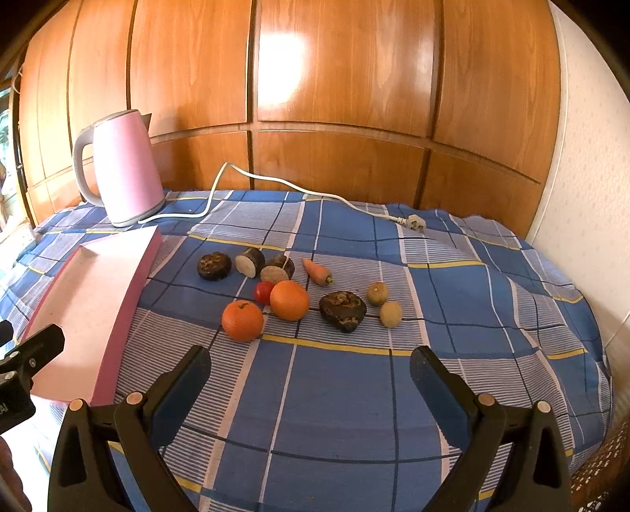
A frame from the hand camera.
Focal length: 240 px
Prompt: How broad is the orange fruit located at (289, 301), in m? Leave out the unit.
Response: 0.038

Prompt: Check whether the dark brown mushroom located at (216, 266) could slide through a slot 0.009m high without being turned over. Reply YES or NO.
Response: NO.

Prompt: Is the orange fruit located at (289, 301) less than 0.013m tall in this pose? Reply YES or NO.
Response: NO.

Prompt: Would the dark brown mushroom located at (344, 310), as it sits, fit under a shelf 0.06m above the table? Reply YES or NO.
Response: YES.

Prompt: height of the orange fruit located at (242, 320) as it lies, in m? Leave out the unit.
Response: 0.030

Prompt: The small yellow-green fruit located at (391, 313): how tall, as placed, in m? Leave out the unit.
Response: 0.018

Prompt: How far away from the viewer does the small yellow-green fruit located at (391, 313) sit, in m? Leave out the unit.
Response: 0.237

